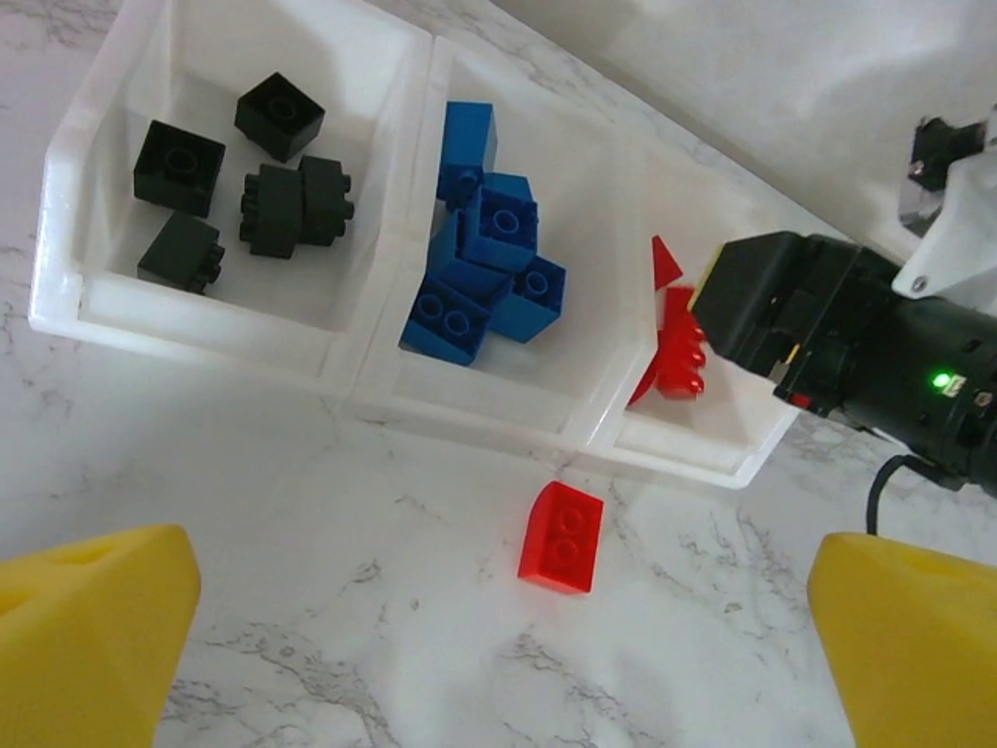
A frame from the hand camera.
> Tell me the width of the stray red lego at (561, 538) in the real world.
[1] 1.1 centimeters
[2] 3.7 centimeters
[3] 2.4 centimeters
[4] 1.6 centimeters
[2]
